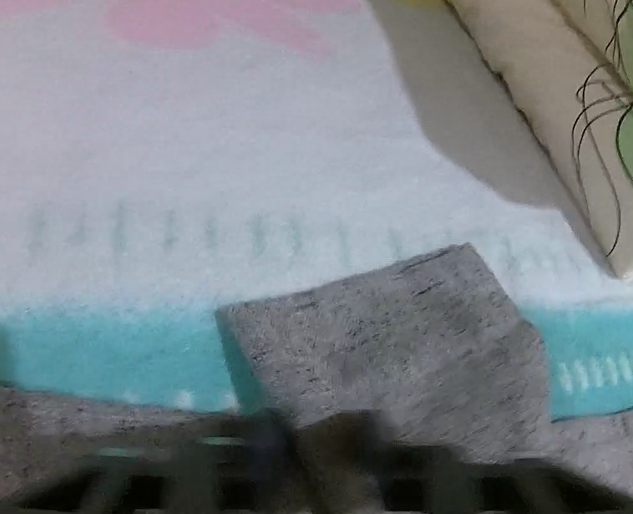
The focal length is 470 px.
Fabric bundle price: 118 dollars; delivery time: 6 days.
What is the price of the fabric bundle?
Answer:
The fabric bundle costs 118 dollars.
In this picture, how far from the camera is pixel (234, 294)? (Unit: inches)
Answer:
6.7 inches.
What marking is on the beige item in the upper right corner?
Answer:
It has thin, dark, curving lines on it.
What is the true 3D distance from the point seen at (385, 341) to pixel (507, 221)? (Unit: inches)
Answer:
5.0 inches.
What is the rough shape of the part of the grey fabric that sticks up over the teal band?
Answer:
It is roughly four-sided, with a corner pointing upward.
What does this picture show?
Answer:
A grey piece of fabric lies on a soft white, teal and pink cloth, with a beige patterned item at the upper right and blurry dark gripper parts along the bottom.
